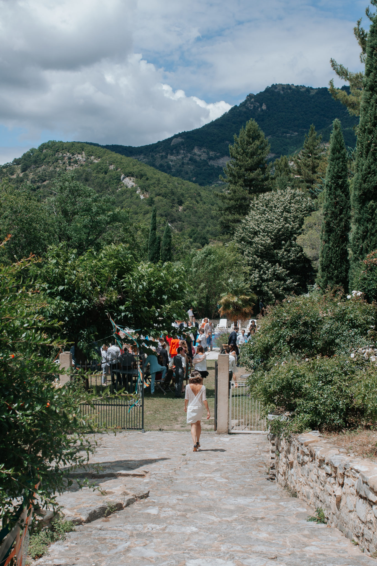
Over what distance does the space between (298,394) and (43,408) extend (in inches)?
181

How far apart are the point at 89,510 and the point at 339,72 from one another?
2625 centimetres

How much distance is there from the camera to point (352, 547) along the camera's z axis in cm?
397

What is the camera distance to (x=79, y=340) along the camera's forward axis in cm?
1293

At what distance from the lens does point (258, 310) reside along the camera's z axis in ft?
117

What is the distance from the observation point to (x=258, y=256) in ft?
114

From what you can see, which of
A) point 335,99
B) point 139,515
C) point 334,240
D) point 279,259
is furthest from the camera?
point 279,259

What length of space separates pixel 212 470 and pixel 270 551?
134 inches

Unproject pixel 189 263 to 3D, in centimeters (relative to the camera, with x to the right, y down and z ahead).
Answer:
(7, -171, 3881)

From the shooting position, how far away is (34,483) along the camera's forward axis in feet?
8.92

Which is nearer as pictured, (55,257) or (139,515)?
(139,515)

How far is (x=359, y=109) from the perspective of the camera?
81.6ft

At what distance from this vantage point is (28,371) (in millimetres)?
2832

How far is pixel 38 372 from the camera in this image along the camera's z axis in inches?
114

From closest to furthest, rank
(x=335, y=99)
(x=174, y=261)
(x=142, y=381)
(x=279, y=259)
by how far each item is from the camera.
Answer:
(x=142, y=381) → (x=335, y=99) → (x=279, y=259) → (x=174, y=261)

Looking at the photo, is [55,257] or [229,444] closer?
[229,444]

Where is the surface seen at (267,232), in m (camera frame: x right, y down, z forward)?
(6.08, -3.91, 33.91)

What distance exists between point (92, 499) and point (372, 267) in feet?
31.6

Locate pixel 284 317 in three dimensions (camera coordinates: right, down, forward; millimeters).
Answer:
(1961, 715, 9047)

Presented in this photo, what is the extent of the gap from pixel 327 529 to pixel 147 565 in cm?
198

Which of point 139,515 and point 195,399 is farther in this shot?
point 195,399

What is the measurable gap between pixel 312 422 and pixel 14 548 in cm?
431

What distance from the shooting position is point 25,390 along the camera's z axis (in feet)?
9.20
